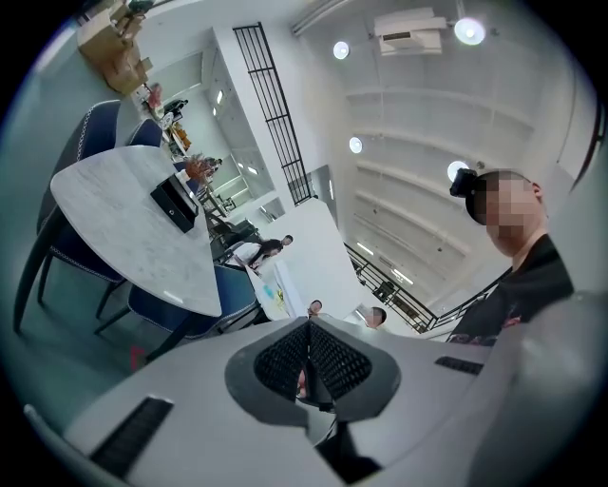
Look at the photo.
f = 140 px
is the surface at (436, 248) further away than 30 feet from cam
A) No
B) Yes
A
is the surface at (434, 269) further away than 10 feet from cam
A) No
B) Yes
B
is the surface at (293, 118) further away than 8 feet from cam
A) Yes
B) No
A
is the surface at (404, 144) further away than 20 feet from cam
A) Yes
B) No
B
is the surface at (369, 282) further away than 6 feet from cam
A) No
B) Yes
B
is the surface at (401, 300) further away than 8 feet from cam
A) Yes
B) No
A
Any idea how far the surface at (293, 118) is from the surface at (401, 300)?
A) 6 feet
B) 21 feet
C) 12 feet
B
